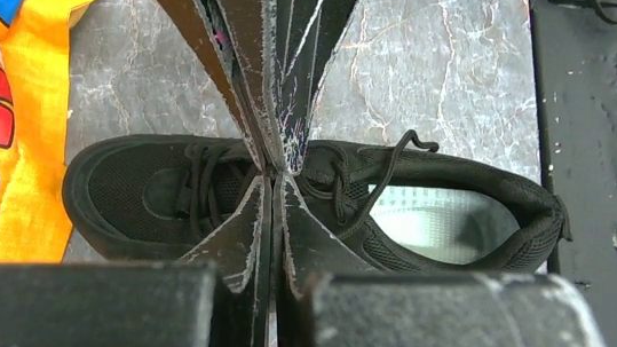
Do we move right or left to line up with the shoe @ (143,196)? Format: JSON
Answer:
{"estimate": "left"}
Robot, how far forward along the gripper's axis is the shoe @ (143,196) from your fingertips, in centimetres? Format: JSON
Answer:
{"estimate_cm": 4.6}
